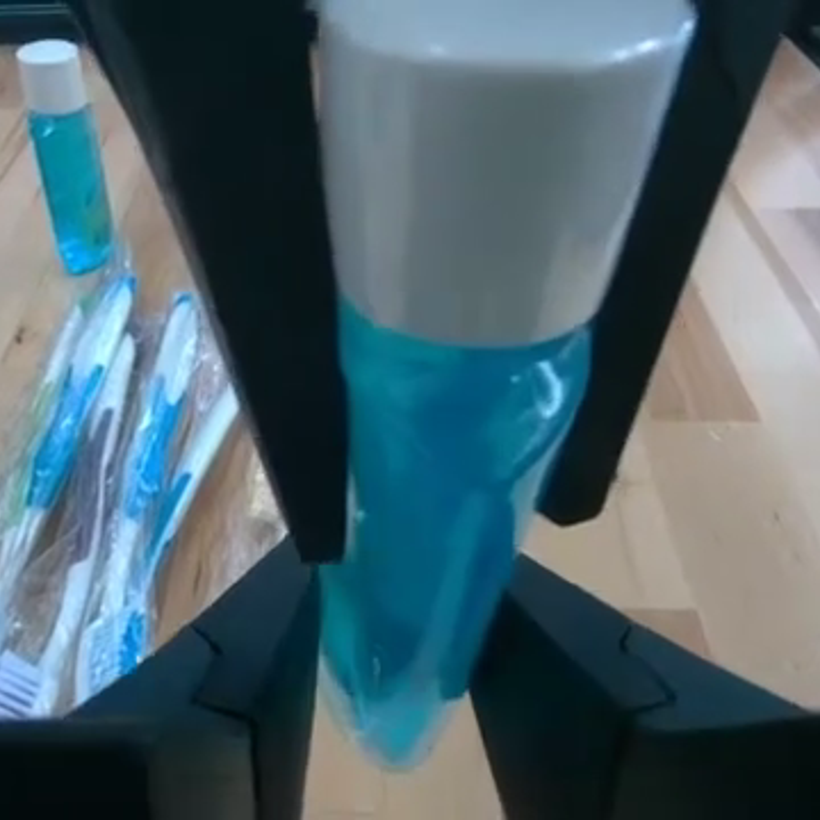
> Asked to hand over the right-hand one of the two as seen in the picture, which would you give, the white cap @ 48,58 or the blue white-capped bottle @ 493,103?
The blue white-capped bottle.
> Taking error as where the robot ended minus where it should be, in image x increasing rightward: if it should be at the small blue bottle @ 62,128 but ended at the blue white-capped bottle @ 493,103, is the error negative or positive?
Positive.
